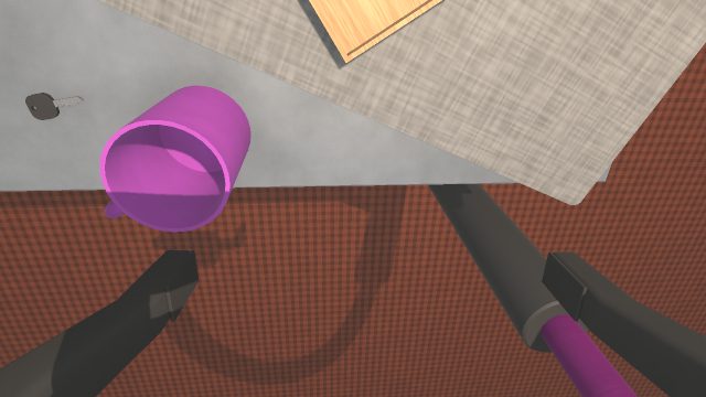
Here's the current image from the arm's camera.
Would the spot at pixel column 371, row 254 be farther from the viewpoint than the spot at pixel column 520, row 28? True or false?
true

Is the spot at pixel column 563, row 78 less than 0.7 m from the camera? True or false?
true

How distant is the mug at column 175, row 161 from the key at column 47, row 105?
0.108 m

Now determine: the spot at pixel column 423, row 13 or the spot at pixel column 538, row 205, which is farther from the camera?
the spot at pixel column 538, row 205

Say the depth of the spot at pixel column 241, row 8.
0.309 m

